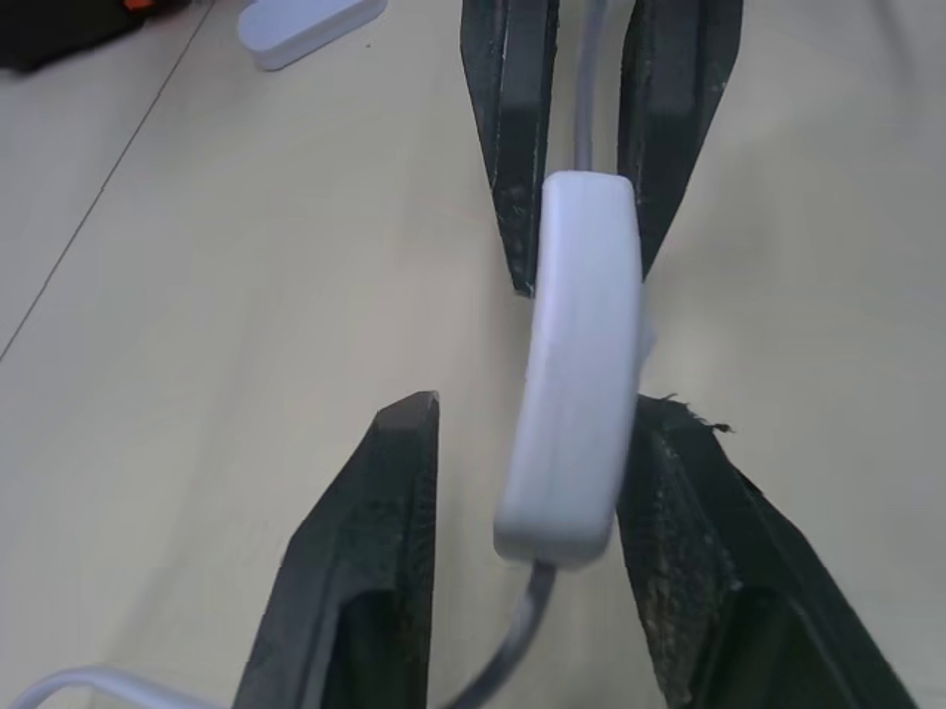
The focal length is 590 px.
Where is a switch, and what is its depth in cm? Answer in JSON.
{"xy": [578, 371], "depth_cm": 7.2}
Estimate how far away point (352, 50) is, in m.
0.272
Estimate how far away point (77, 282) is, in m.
0.255
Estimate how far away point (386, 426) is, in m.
0.085
